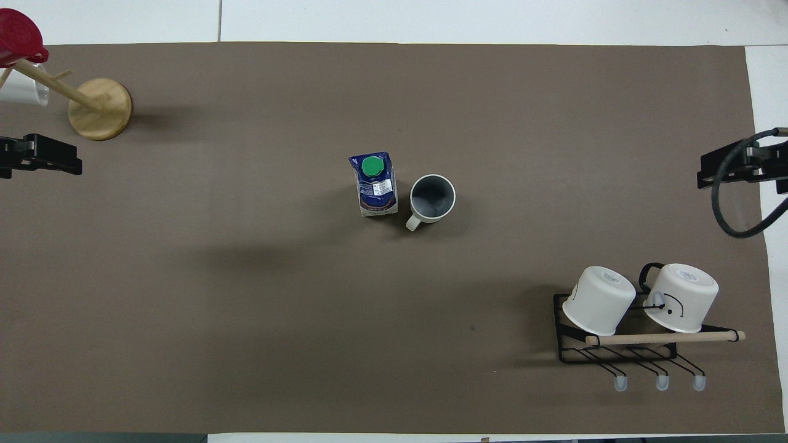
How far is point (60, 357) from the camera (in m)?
0.823
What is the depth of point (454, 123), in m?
0.882
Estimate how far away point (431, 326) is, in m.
0.836
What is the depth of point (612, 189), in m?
0.860
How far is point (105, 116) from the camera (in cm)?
87.4
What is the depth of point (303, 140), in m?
0.877
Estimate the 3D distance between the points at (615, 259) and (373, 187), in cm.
52.1
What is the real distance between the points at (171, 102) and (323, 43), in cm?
34.2
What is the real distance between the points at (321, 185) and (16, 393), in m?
0.707
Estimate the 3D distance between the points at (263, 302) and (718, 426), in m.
0.918
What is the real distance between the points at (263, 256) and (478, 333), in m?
0.455
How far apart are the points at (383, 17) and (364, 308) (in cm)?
62.1
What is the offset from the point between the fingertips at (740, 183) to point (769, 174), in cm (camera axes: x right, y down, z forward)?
-3.4, -0.2, -7.7
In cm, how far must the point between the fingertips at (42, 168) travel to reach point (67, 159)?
8.9
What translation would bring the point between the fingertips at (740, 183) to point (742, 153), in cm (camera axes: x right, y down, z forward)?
-7.3, -2.0, -9.1
